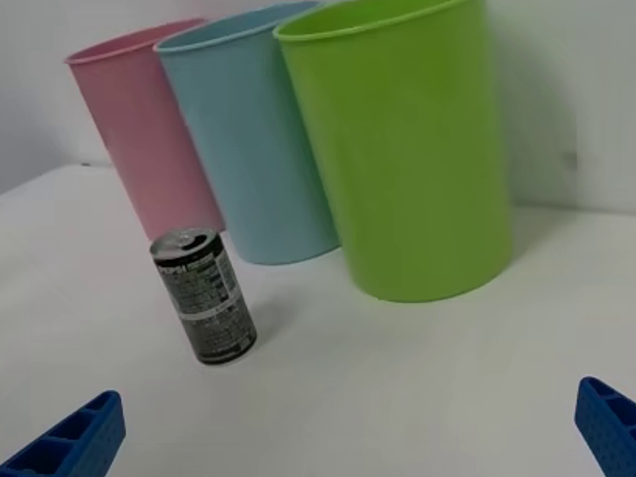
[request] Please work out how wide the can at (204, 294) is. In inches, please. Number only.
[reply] 2.0
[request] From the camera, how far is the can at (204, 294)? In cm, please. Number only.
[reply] 45.3
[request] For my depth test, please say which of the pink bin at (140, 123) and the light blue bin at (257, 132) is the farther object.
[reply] pink bin
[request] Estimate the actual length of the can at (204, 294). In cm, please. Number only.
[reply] 10.9
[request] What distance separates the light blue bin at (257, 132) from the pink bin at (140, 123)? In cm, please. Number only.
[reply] 16.7
